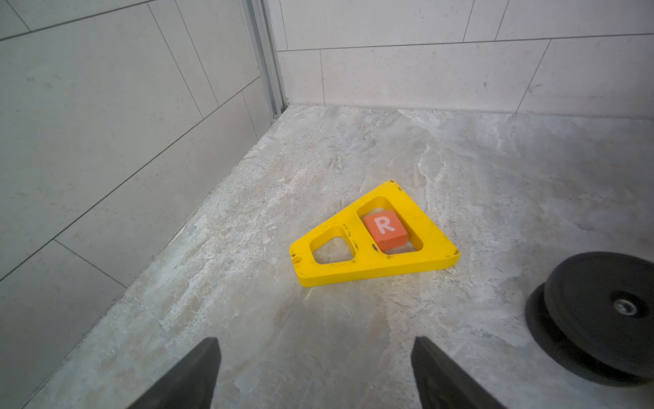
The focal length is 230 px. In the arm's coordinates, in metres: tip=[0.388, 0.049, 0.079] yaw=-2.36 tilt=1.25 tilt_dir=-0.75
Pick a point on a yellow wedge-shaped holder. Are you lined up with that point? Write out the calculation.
Yellow wedge-shaped holder: at (375, 261)
Spot straight below the gripper: (333, 378)
Error right in the image ≈ 0.038 m
Error up in the image ≈ 0.068 m
Image right, in the arm's axes = (cos(yaw), sin(yaw)) = (cos(-2.36), sin(-2.36)) = (-0.710, -0.704)
Image up, in the arm's axes = (-sin(yaw), cos(yaw)) = (0.704, -0.710)
Move = error right · image right + error up · image up = 0.038 · (-0.710, -0.704) + 0.068 · (0.704, -0.710) = (0.021, -0.075) m
Target = tip + move = (0.388, 0.049) + (0.021, -0.075) = (0.409, -0.026) m
Length of the move = √(0.021² + (-0.075)²) = 0.078 m
Lined up (within 0.02 m)? 0.078 ≥ 0.02, so no
